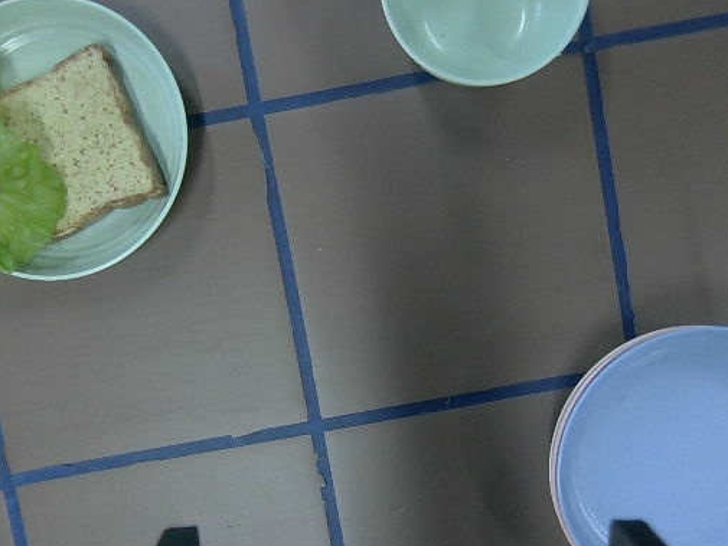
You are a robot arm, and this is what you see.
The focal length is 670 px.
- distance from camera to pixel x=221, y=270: 0.501 m
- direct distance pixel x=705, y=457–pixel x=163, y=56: 0.500 m
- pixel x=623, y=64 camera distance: 0.497 m
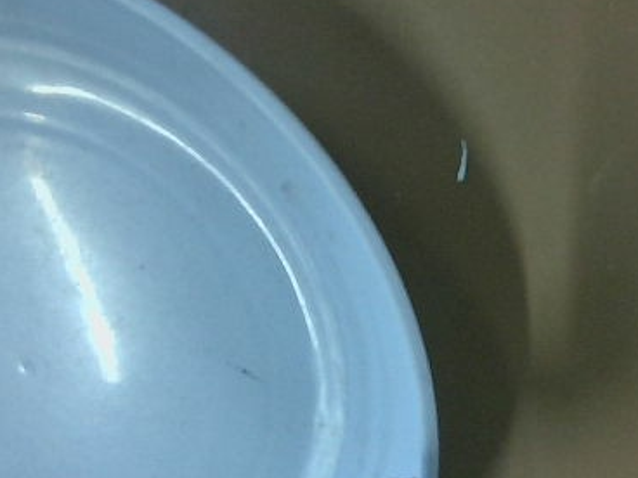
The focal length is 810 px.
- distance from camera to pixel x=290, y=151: 0.159 m
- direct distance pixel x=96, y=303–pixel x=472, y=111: 0.095 m
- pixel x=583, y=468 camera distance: 0.177 m
